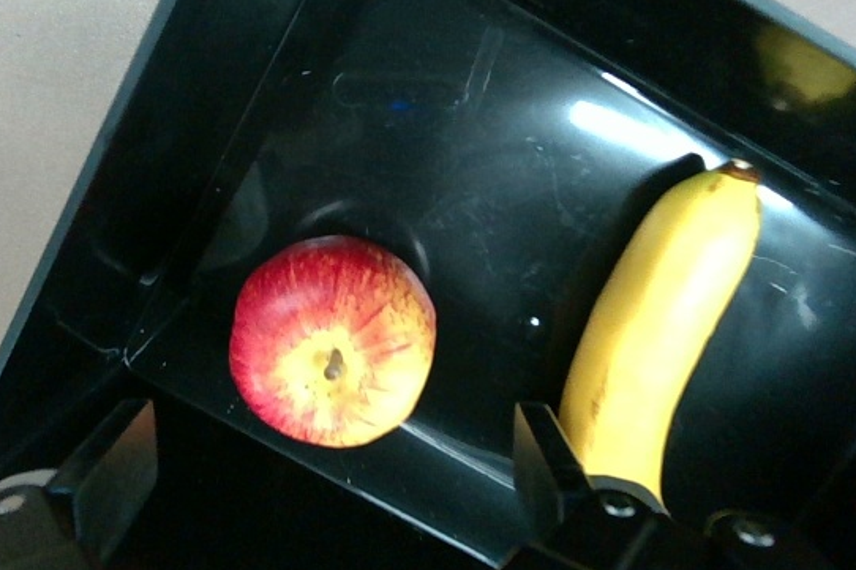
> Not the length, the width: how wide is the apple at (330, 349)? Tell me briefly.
Just about 67mm.
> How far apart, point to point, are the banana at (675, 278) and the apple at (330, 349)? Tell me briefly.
roughly 125mm
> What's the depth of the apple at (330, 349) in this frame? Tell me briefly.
About 201mm.
